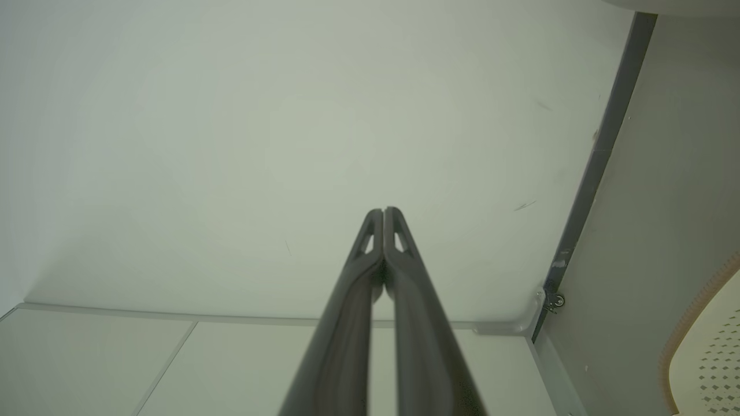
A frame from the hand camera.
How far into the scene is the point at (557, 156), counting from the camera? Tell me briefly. In this image, the depth of the point at (557, 156) is roughly 71.8 cm.
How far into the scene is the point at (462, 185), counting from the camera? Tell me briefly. In this image, the depth of the point at (462, 185) is roughly 78.1 cm.
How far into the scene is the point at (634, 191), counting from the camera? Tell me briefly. In this image, the depth of the point at (634, 191) is roughly 63.6 cm.
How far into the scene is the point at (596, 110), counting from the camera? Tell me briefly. In this image, the depth of the point at (596, 110) is roughly 65.0 cm.
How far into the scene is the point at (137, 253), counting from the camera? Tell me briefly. In this image, the depth of the point at (137, 253) is roughly 96.9 cm.
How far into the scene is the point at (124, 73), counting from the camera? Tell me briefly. In this image, the depth of the point at (124, 73) is roughly 63.8 cm.
